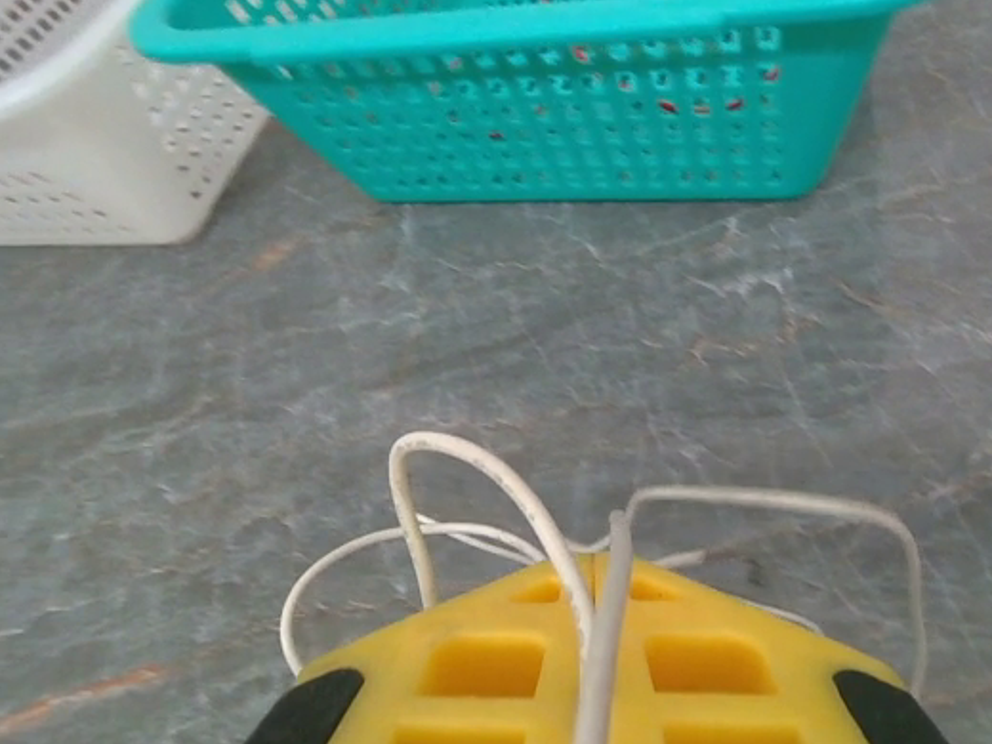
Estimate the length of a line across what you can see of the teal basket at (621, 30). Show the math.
True span ≈ 23.3 cm
Endpoints: (132, 30), (886, 30)
Span in pixels = 886 - 132 = 754 px
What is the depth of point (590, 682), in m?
0.062
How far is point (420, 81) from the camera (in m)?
0.238
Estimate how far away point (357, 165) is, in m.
0.295
